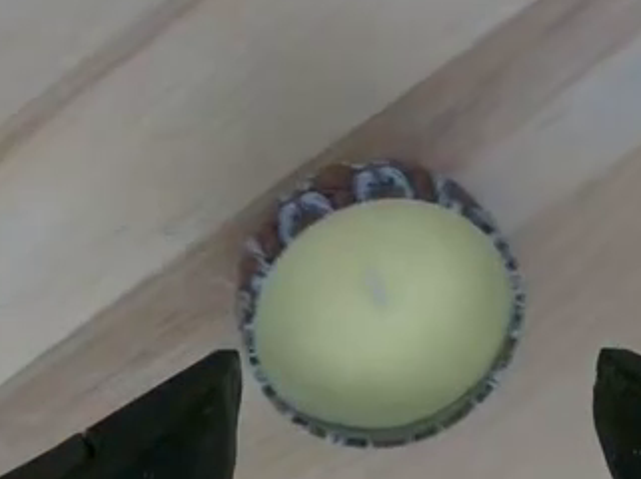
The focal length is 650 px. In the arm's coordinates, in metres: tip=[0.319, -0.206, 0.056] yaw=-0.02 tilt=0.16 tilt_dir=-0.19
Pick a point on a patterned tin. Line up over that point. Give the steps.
Patterned tin: pixel (382, 314)
Spot straight below the gripper: (375, 293)
Offset right in the picture ≈ 0.001 m
Offset up in the picture ≈ -0.005 m
Picture right, in the arm's axes = (cos(yaw), sin(yaw)) = (cos(-0.02), sin(-0.02)) = (1.000, -0.020)
Picture up, in the arm's axes = (-sin(yaw), cos(yaw)) = (0.020, 1.000)
Move = offset right × picture right + offset up × picture up = 0.001 × (1.000, -0.020) + (-0.005) × (0.020, 1.000) = (0.001, -0.005) m
Target = tip + move = (0.319, -0.206) + (0.001, -0.005) = (0.320, -0.211) m
Distance to move = √(0.001² + (-0.005)²) = 0.005 m
Lined up before moving (within 0.02 m)? 0.005 < 0.02, so yes
